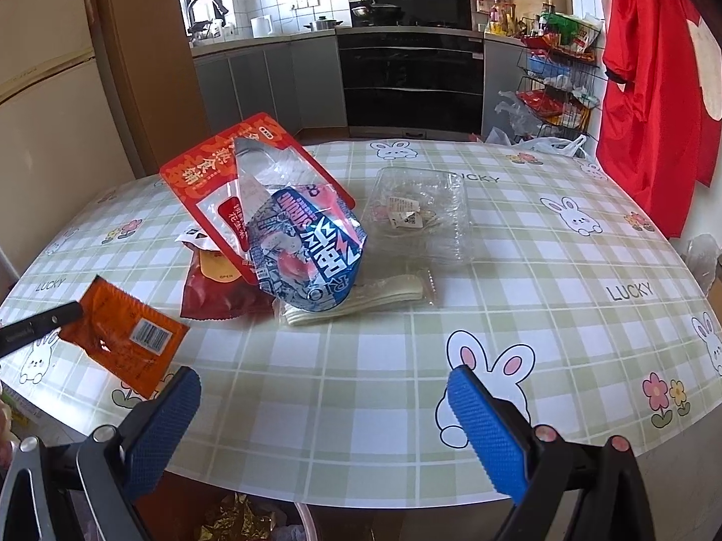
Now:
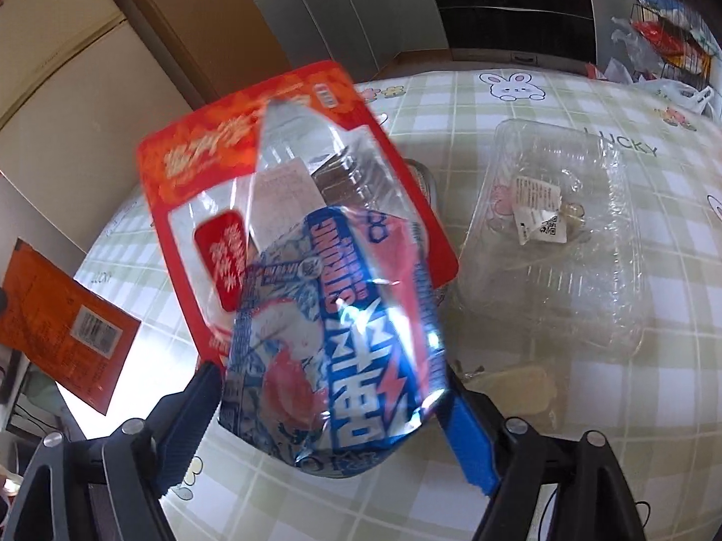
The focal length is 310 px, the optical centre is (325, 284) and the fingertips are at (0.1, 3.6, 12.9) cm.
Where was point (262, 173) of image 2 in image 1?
[240, 179]
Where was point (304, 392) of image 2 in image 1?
[301, 264]
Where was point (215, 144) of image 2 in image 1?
[214, 163]
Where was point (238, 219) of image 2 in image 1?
[238, 201]
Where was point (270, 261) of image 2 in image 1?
[259, 219]
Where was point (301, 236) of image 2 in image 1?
[272, 204]
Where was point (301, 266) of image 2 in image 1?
[277, 217]
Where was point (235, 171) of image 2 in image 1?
[230, 177]
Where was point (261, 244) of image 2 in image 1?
[250, 214]
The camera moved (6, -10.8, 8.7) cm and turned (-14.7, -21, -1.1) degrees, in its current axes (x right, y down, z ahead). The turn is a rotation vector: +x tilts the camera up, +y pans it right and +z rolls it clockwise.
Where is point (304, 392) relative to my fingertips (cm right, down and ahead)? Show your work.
Same point in image 1: (301, 264)
Lens distortion: small
Without the rotation = (301, 264) rotated by (14.7, 21, 1.1) degrees = (421, 178)
Shift in y = 178 - 392 = -214 px
Pixels from centre = 178 - 284 = -106 px
Depth = (focal length * move down - pixels from centre * move ahead) / shift = (310 * (-10.8) - (-106) * 8.7) / (-214) = (-3348 - (-922.2)) / (-214) = -2425.8 / (-214) = 11.3 cm
Right of the camera ≈ -0.8 cm
Down from the camera ≈ 4.2 cm
From the fingertips = (right, down, depth) - fingertips = (-0.8, 4.2, 11.3) - (0.1, 3.6, 12.9) = (-0.9, 0.6, -1.6) cm
Would the fingertips close on that exact spot? yes
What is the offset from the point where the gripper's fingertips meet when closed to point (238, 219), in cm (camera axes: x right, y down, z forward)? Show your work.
Same point in image 1: (238, 201)
Lens distortion: small
Without the rotation = (238, 201) rotated by (14.7, 21, 1.1) degrees = (354, 111)
Shift in x = 354 - 238 = 116 px
Pixels from centre = 354 - 325 = 29 px
Depth = (focal length * move right - pixels from centre * move ahead) / shift = (310 * 6 - 29 * 8.7) / 116 = (1860 - 252.3) / 116 = 1607.7 / 116 = 13.9 cm
Right of the camera = (x - centre x) * depth / focal length = (238 - 325) * 13.9 / 310 = -3.9 cm
Down from the camera = (y - centre y) * depth / focal length = (219 - 284) * 13.9 / 310 = -2.9 cm
From the fingertips = (right, down, depth) - fingertips = (-3.9, -2.9, 13.9) - (0.1, 3.6, 12.9) = (-4.0, -6.5, 1.0) cm
Would the fingertips close on that exact spot? no
